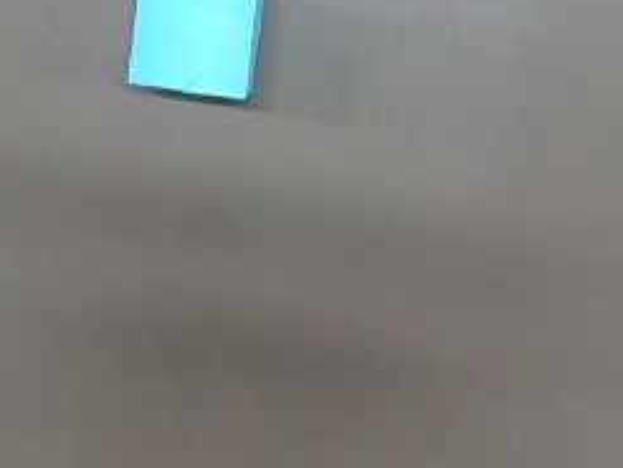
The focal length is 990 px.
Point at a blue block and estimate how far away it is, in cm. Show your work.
Location: (193, 46)
Edges: (136, 26), (257, 41)
Apparent size = √((257 − 136)² + (41 − 26)²) = 122 px
Real size ≈ 6.4 cm
Distance = focal length × real size ÷ apparent size = 990 × 6.4 ÷ 122 = 51.9 cm
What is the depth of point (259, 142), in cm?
56.6
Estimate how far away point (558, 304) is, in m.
0.58
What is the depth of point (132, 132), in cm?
56.5
